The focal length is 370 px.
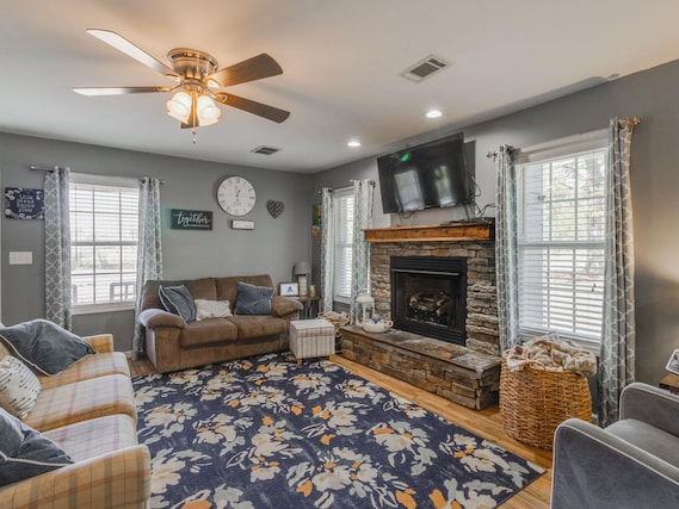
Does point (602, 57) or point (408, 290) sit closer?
point (602, 57)

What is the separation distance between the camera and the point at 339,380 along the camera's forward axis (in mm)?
3510

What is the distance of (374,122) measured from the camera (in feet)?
11.3

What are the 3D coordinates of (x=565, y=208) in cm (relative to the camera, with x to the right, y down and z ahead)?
(177, -36, 289)

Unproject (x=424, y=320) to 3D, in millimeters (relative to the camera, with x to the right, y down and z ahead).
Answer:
(933, 723, 4063)

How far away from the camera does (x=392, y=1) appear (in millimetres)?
1754

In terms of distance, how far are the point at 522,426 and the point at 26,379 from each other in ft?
9.75

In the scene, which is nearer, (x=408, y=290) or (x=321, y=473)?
(x=321, y=473)

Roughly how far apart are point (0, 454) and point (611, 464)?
208 cm

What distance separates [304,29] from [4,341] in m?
2.61

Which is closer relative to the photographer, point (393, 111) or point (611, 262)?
point (611, 262)

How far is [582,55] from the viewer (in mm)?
2234

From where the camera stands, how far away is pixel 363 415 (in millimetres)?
2801

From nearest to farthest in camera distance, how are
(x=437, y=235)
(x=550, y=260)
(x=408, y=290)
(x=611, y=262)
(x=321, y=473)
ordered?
(x=321, y=473) < (x=611, y=262) < (x=550, y=260) < (x=437, y=235) < (x=408, y=290)

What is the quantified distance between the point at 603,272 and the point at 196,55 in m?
3.06

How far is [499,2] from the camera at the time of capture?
1.75 meters

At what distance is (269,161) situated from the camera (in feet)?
16.5

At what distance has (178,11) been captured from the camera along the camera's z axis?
181 centimetres

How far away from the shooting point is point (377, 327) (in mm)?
4004

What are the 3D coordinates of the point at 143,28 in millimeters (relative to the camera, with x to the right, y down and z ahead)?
(-1024, -1186, 1944)

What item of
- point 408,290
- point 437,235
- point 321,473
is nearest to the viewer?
point 321,473

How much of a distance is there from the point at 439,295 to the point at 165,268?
11.0ft

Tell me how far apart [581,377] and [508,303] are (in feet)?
2.66
